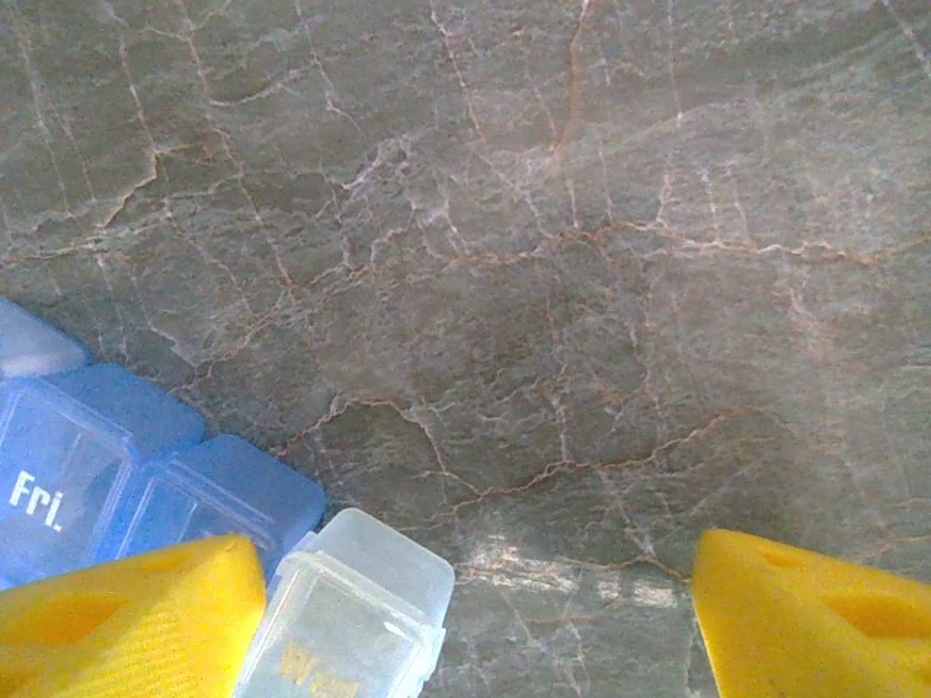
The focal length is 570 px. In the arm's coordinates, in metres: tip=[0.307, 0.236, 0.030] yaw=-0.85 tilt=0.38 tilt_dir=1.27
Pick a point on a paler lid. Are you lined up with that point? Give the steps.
Paler lid: pixel (358, 611)
Going straight down, the gripper lands at: (489, 518)
Error right in the picture ≈ -0.017 m
Error up in the picture ≈ -0.007 m
Picture right, in the arm's axes = (cos(yaw), sin(yaw)) = (cos(-0.85), sin(-0.85)) = (0.660, -0.751)
Picture up, in the arm's axes = (-sin(yaw), cos(yaw)) = (0.751, 0.660)
Move = error right · picture right + error up · picture up = -0.017 · (0.660, -0.751) + (-0.007) · (0.751, 0.660) = (-0.016, 0.008) m
Target = tip + move = (0.307, 0.236) + (-0.016, 0.008) = (0.291, 0.244) m
Distance to move = √((-0.016)² + 0.008²) = 0.018 m
Lined up (within 0.02 m)? 0.018 < 0.02, so yes
